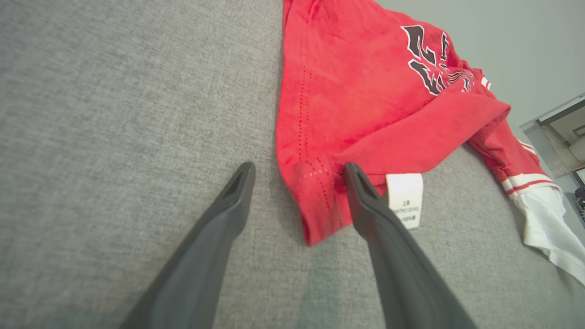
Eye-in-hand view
Let me know whether pixel (133, 148) is farther from the camera than 180 mm.
Answer:
no
Tell me: pixel (70, 247) or the white care label at pixel (404, 196), which is nearer the camera? Reply in plain English.
Answer:
Pixel (70, 247) is nearer the lens.
is the camera less than 100 mm away from pixel (231, 276)
Answer:
yes
Tell me the distance from the viewpoint to pixel (224, 187). Reply in plain English.
Answer:
83 mm or so.
Please report how much more distance separates the camera from pixel (515, 67) than from pixel (103, 161). Reply in plain English.
Answer:
About 630 mm further away.
Pixel (240, 193) is how far from the camera? Reply in plain English.
Answer:
Maybe 79 mm.
